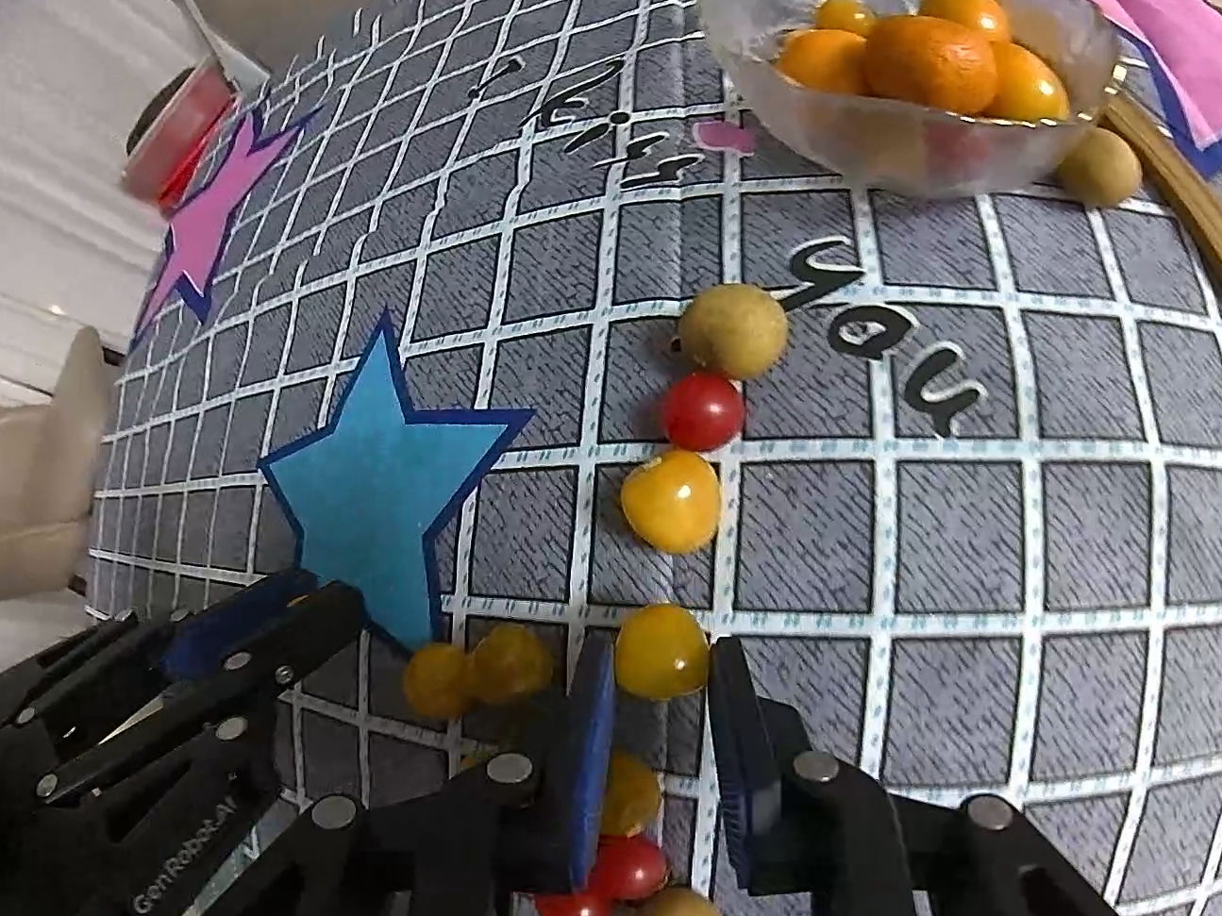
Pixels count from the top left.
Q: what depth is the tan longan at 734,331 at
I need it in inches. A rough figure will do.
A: Roughly 5 inches.
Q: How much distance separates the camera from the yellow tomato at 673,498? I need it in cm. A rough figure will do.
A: Close to 13 centimetres.
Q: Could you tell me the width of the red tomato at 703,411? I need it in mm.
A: I'd put it at 20 millimetres.
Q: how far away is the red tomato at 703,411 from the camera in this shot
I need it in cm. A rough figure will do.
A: Close to 13 centimetres.
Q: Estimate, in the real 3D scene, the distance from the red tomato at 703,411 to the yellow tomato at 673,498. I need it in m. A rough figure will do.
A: Just about 0.02 metres.
